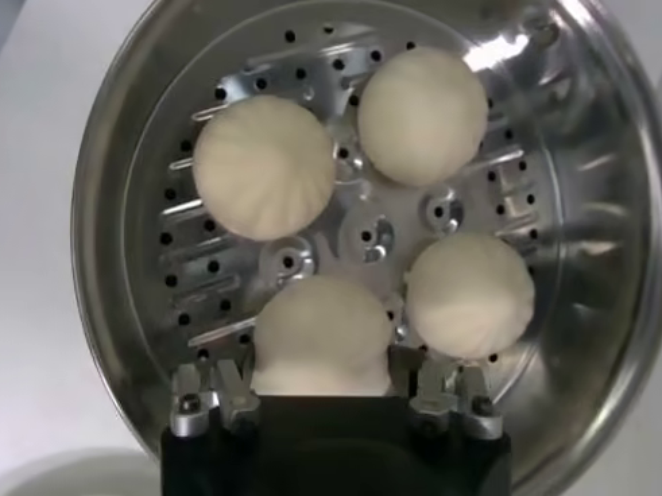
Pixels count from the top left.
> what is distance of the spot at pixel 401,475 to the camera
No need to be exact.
~5 inches
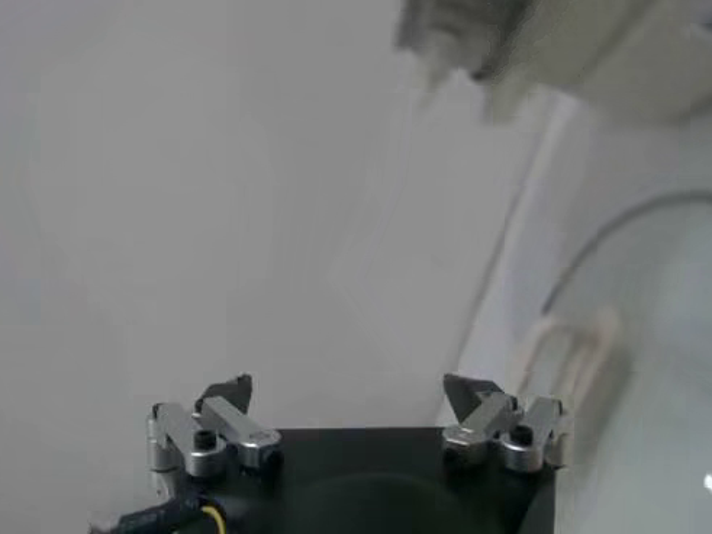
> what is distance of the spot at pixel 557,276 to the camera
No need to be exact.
~19 inches
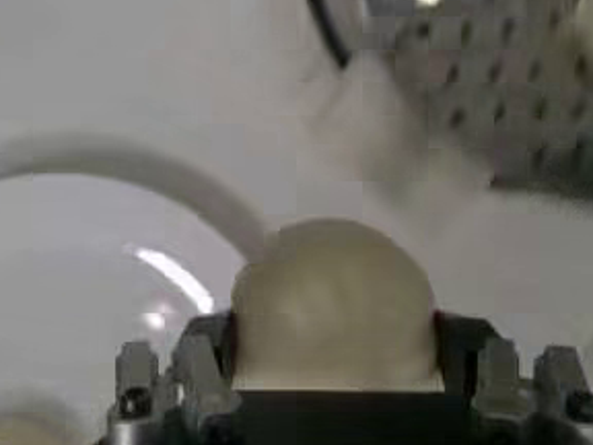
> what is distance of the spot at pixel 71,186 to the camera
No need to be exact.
~17 inches
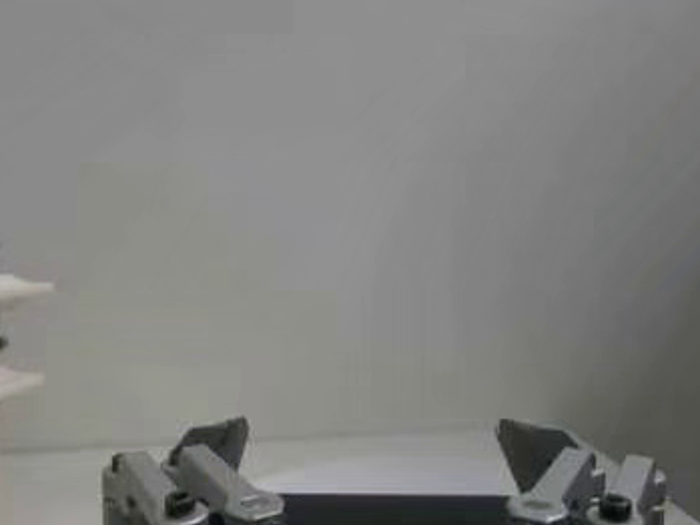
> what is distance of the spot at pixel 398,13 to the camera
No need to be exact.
~29 inches
